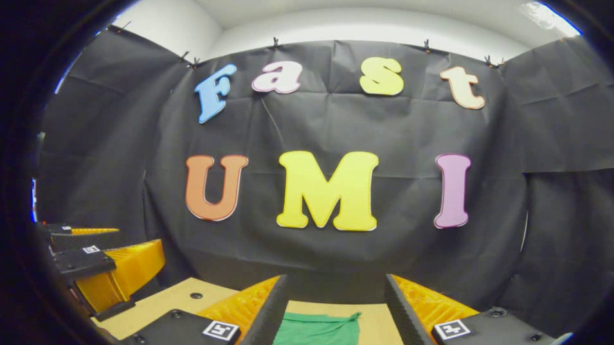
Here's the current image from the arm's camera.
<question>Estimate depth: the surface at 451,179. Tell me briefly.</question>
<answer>Estimated at 24.1 in.</answer>
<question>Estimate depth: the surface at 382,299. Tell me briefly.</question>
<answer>Estimated at 23.8 in.</answer>
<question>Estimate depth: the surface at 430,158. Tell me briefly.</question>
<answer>Estimated at 26.1 in.</answer>
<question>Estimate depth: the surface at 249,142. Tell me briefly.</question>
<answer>Estimated at 31.7 in.</answer>
